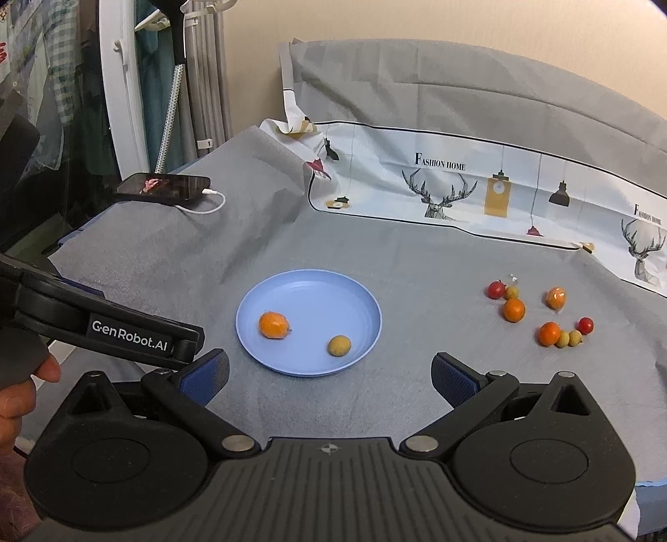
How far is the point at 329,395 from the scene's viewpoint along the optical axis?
352 millimetres

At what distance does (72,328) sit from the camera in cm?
8.5

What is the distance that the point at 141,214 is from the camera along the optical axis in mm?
373

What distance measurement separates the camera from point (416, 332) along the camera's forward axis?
432 millimetres

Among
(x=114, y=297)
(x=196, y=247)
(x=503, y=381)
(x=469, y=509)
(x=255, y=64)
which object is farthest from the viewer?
(x=255, y=64)

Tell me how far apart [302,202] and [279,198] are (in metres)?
0.09

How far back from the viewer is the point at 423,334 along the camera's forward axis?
42.8cm

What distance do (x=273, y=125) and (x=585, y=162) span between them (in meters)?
0.75

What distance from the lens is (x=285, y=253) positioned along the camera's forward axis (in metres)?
0.57

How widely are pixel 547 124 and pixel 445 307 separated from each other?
0.53 metres

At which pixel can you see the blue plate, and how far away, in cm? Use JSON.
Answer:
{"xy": [358, 300], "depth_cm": 46.0}

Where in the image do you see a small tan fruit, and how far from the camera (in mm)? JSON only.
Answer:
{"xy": [338, 345], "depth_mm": 386}

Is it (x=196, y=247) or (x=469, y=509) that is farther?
(x=196, y=247)

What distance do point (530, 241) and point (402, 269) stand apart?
325 millimetres

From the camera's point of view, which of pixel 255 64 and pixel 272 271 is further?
pixel 255 64

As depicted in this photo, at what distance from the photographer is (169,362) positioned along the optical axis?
0.12 metres

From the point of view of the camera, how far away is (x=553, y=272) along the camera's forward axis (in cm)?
52.6

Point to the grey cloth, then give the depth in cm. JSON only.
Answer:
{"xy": [416, 258], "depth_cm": 57.2}

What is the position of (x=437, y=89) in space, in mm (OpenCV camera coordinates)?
(251, -451, 612)

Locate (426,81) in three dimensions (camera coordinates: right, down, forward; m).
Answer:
(0.227, -0.474, 0.613)
